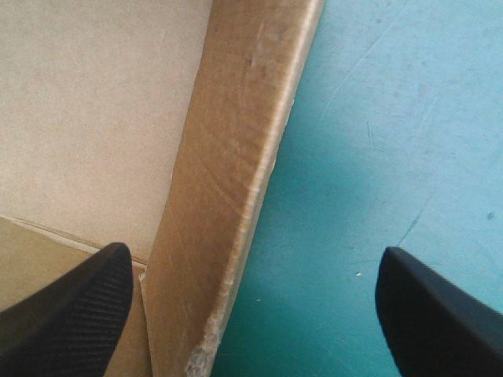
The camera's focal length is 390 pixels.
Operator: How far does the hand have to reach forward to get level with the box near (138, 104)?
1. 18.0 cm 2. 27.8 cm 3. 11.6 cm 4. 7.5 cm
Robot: 3
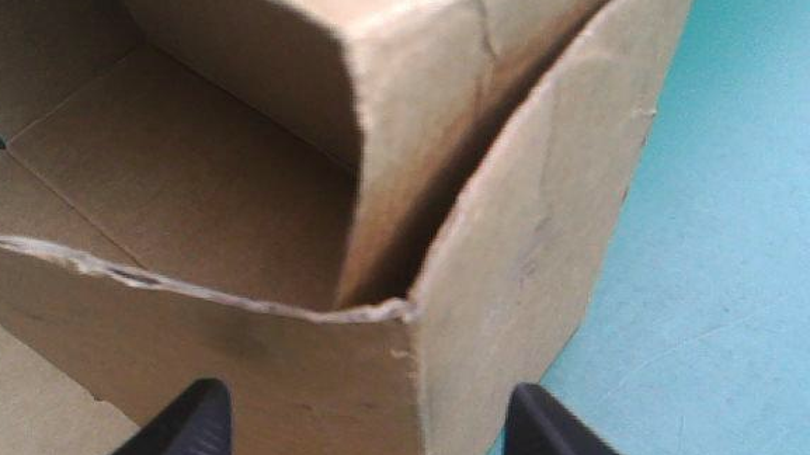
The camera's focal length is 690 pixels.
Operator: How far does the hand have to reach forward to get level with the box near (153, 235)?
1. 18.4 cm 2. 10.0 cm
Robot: 1
